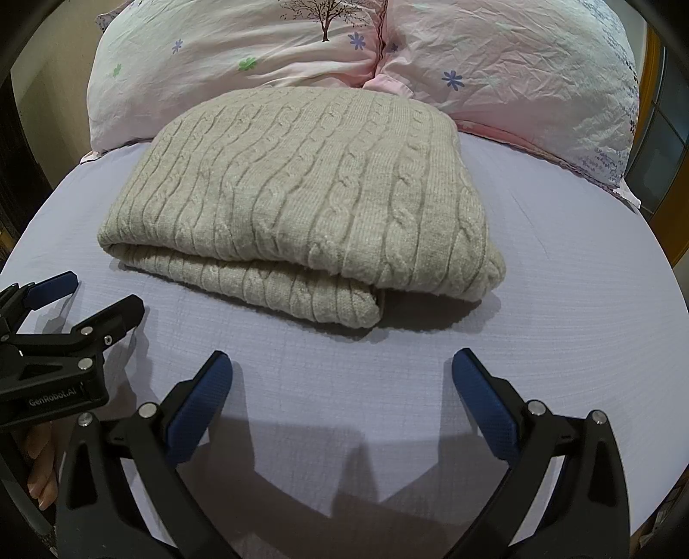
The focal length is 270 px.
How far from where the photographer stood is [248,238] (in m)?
0.110

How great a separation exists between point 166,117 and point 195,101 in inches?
2.29

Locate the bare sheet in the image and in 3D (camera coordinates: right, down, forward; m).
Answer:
[538, 280], at (0.124, -0.001, 0.139)

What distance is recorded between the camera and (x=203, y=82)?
227 mm

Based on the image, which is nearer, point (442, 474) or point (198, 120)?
point (442, 474)

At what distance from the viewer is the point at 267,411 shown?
0.097 m

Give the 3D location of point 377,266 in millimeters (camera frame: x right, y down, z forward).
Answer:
(11, -6, 98)

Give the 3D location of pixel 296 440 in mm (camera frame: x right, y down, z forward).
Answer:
(-21, 64, 90)

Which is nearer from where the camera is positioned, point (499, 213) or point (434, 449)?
point (434, 449)

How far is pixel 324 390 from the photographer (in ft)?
0.340

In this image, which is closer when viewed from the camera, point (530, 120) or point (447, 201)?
point (447, 201)

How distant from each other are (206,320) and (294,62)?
1.006ft

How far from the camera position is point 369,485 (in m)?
0.079

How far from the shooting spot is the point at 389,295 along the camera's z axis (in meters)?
0.132

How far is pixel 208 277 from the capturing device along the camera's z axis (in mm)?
123

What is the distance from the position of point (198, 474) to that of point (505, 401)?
0.403ft

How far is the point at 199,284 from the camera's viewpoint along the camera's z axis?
0.127m

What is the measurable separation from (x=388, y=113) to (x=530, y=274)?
0.146m
